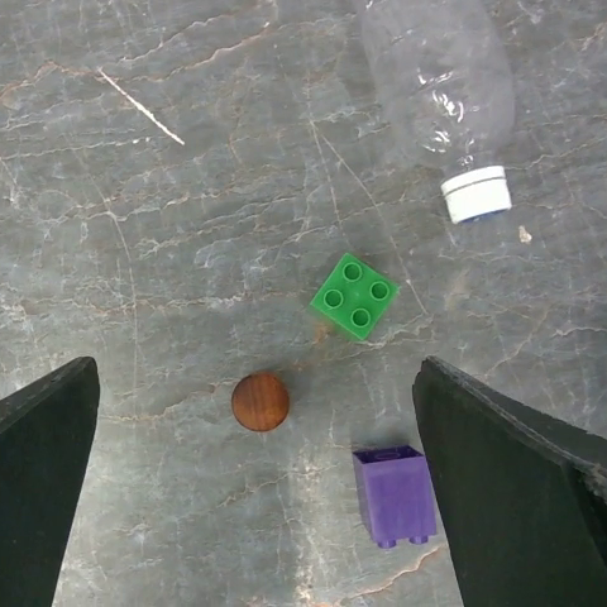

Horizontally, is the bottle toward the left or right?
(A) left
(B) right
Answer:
B
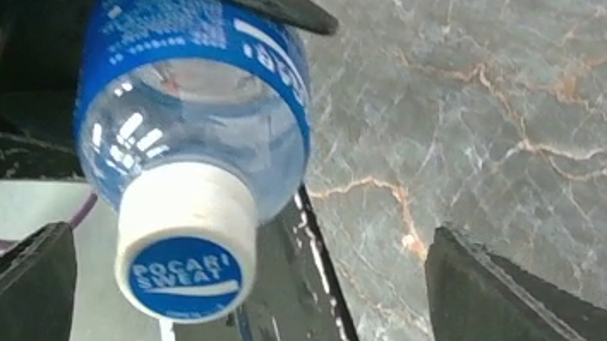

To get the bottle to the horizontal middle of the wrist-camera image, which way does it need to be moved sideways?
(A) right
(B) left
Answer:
A
